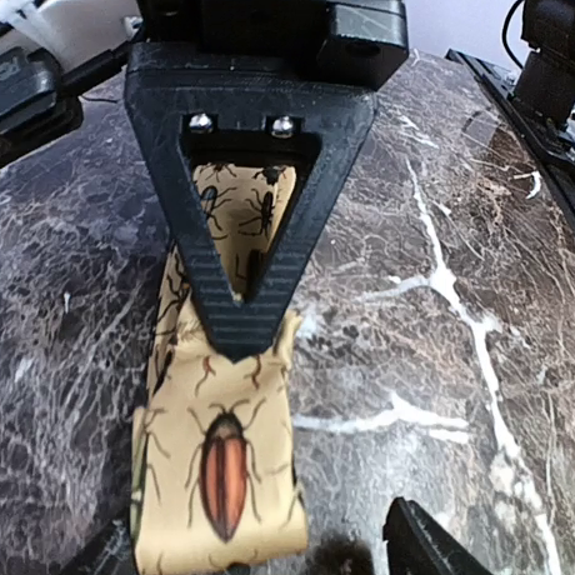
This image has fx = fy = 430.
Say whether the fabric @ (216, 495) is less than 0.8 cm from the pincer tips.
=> no
